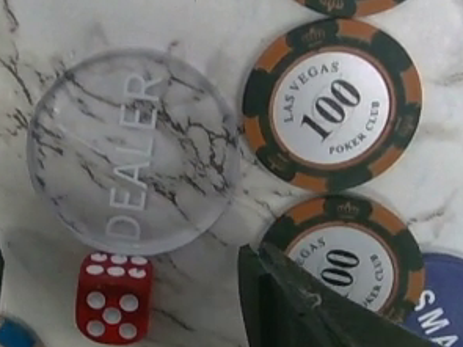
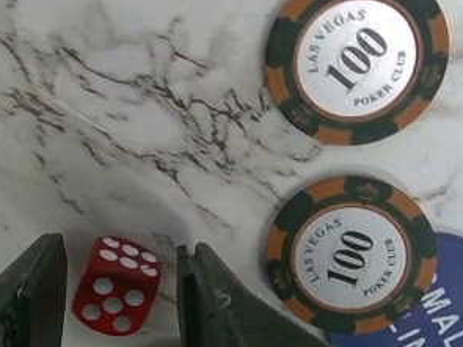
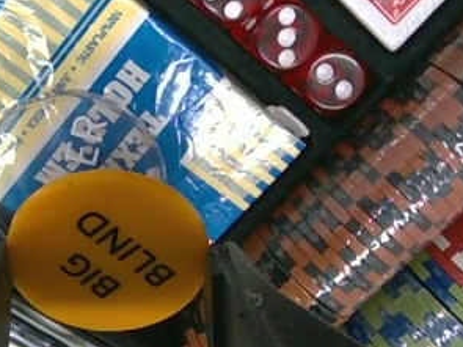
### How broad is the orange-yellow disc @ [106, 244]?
about 4.5 cm

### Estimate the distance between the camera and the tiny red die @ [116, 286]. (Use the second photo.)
about 14.7 cm

